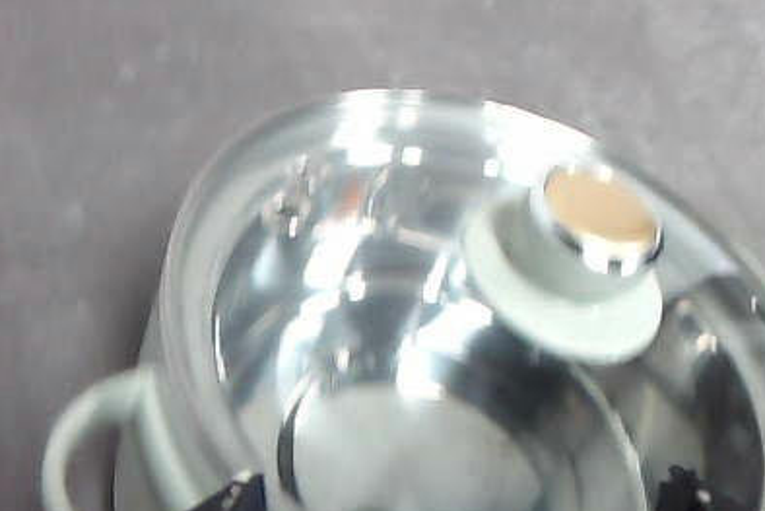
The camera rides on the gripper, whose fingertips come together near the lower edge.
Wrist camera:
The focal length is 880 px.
left or right of the gripper, the lid at (x=414, y=323)?
left
Horizontal alignment with the knob at (x=577, y=253) requires moving which way, left or right?
right
If we only count the gripper's forward direction, how far is the lid at (x=414, y=323) from the fingertips, in cm?
approximately 26.7 centimeters
I need the approach-axis distance from the fingertips to the knob at (x=577, y=253). Report lengths in cm.
approximately 13.5 centimeters
